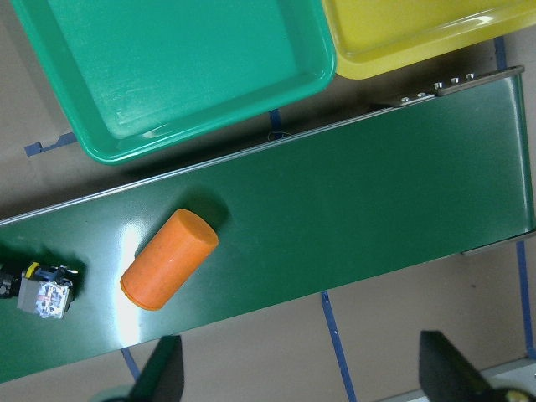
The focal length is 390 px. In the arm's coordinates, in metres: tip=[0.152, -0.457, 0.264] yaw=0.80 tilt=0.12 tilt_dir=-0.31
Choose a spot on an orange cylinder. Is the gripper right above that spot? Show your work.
Orange cylinder: pixel (185, 240)
Going straight down, the gripper lands at: (271, 218)
Offset right in the image: about -0.072 m
Offset up in the image: about -0.008 m
Image right, in the arm's axes = (cos(yaw), sin(yaw)) = (cos(0.80), sin(0.80)) = (0.697, 0.717)
Image up, in the arm's axes = (-sin(yaw), cos(yaw)) = (-0.717, 0.697)
Move = offset right * image right + offset up * image up = -0.072 * (0.697, 0.717) + (-0.008) * (-0.717, 0.697) = (-0.044, -0.057) m
Target = tip + move = (0.152, -0.457) + (-0.044, -0.057) = (0.108, -0.514) m
Distance to move = sqrt((-0.044)^2 + (-0.057)^2) = 0.072 m
Lined up (within 0.02 m)? 0.072 >= 0.02, so no
